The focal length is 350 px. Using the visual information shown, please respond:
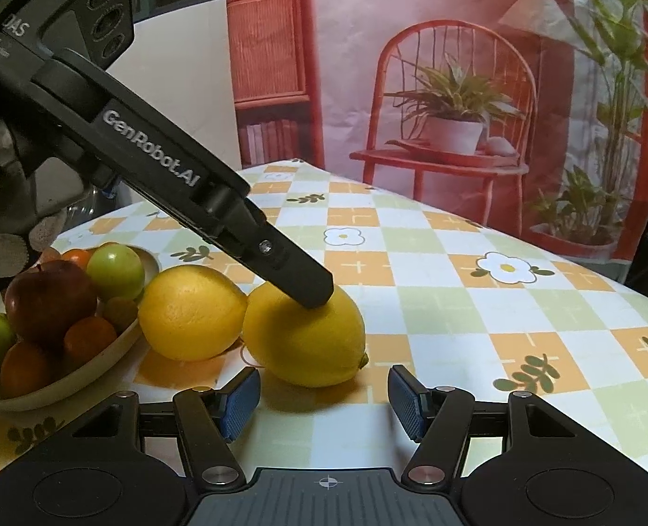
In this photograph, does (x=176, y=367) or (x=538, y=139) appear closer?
(x=176, y=367)

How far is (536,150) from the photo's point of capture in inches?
28.98

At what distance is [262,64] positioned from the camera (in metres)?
0.705

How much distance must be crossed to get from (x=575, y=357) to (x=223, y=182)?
0.222 meters

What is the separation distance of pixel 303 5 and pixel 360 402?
798mm

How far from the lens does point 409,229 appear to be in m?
0.345

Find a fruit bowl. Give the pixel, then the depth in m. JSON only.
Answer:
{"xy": [58, 387], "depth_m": 0.141}

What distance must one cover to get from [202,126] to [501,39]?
93.9 cm

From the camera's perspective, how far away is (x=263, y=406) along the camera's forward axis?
166 millimetres

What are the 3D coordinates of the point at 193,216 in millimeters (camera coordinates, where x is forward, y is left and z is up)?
(94, 37, 14)

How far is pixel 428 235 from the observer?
0.333 meters

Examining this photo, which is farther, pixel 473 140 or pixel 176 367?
pixel 473 140

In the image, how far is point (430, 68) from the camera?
67.9 cm

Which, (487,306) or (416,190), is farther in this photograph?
(416,190)

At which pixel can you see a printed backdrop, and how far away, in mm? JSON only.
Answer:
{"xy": [458, 102], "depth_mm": 711}

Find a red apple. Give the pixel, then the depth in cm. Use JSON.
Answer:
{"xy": [49, 302], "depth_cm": 16.7}

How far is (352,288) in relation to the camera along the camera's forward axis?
0.257 metres

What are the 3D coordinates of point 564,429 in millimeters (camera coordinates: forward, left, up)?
(60, -56, -37)

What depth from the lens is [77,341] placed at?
0.165 meters
